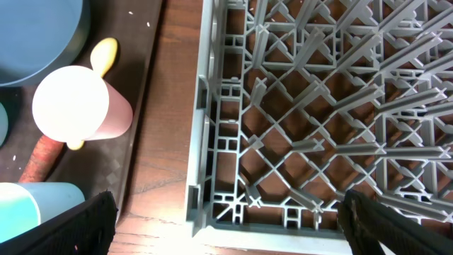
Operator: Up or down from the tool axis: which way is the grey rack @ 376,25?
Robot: up
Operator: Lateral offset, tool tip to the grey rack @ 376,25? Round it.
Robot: right 19 cm
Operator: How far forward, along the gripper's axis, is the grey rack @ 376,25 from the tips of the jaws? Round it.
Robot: 25 cm
